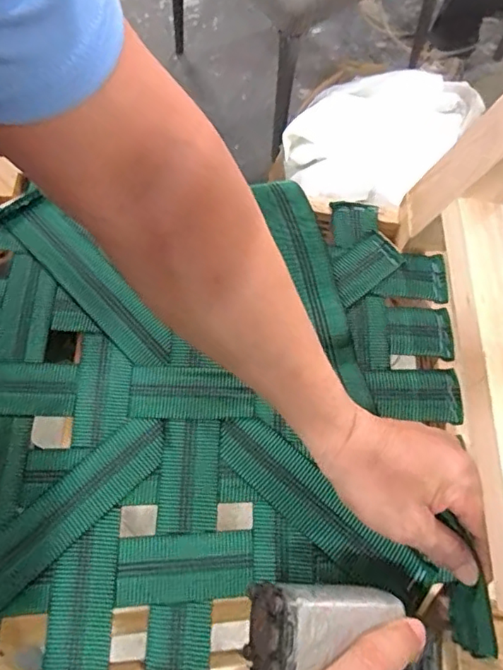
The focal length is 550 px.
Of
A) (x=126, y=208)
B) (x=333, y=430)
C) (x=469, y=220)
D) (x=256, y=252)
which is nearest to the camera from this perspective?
(x=126, y=208)

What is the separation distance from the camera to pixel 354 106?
1.219 metres

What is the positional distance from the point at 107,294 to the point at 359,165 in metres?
0.888

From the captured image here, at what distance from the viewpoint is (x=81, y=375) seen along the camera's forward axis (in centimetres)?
46.4

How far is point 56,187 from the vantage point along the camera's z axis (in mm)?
292

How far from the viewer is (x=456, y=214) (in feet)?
1.381

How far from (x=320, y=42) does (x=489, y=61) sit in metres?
0.483

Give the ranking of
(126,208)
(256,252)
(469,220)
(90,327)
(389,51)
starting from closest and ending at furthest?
(126,208)
(256,252)
(469,220)
(90,327)
(389,51)

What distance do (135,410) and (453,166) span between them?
1.065 feet

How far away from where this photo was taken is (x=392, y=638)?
33.1cm

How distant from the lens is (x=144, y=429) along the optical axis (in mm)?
452

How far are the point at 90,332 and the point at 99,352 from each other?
2.1 centimetres

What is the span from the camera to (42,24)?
0.216 m

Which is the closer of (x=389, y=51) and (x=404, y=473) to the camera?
(x=404, y=473)

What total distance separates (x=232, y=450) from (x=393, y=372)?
15.2 cm

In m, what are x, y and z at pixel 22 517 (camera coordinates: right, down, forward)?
(-0.173, 0.136, 0.424)

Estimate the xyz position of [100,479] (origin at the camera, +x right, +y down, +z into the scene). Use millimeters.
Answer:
(-119, 113, 439)

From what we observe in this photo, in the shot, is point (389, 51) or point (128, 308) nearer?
point (128, 308)

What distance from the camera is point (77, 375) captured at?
463mm

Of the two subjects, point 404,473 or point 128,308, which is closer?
point 404,473

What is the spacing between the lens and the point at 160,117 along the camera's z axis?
0.918 feet

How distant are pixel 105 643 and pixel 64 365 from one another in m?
0.208

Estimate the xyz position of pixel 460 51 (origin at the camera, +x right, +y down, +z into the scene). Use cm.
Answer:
(55.0, -74.7, 138.4)
